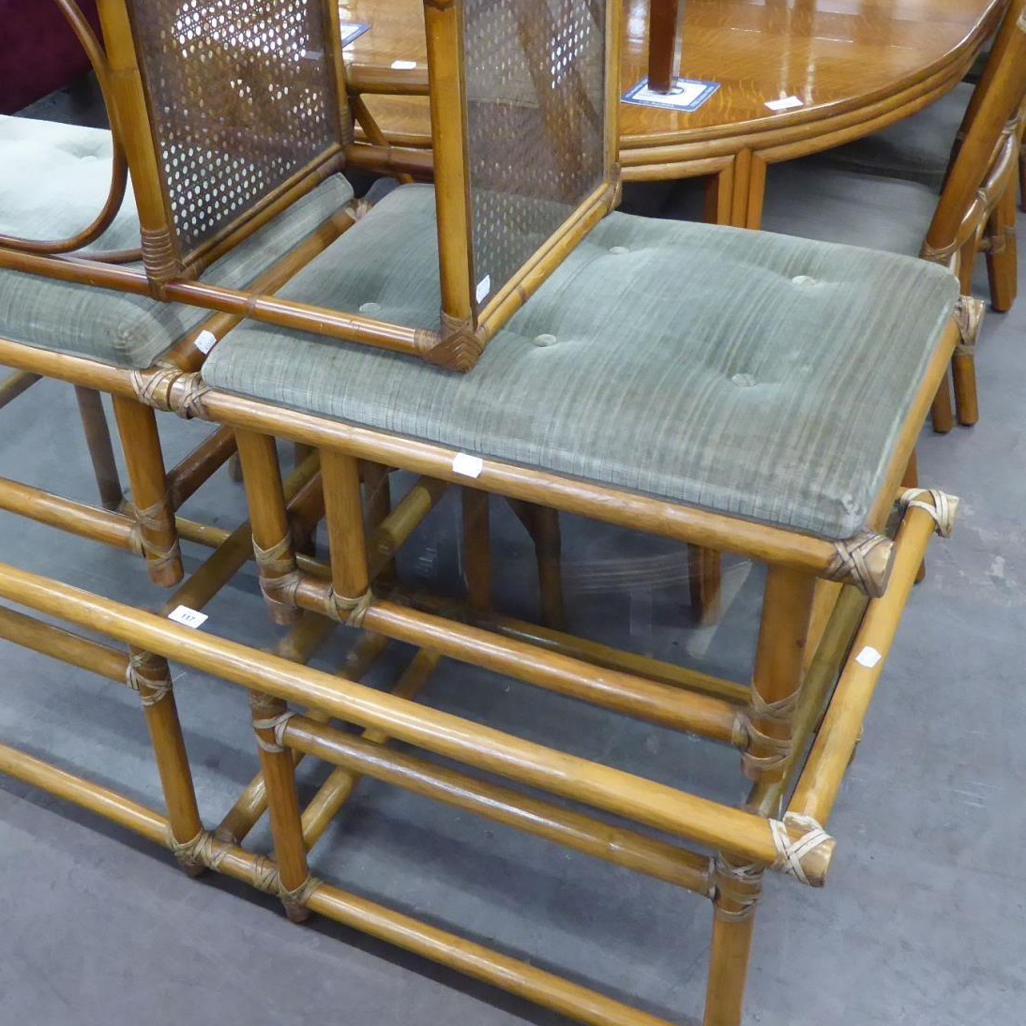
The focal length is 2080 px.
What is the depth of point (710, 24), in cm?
227.9
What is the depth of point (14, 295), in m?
1.721
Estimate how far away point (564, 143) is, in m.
1.664
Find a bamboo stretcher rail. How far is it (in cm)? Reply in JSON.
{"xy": [323, 694], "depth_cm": 167.1}
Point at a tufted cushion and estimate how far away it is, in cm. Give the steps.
Position in the image: (637, 362)
Edge pixels: (225, 339), (918, 379)
Apparent span = sqrt((918 - 225)^2 + (379 - 339)^2) = 694 px
True span: about 51.6 cm
Distance from the camera = focal length * true span / apparent span = 2080 * 51.6 / 694 = 154.7 cm
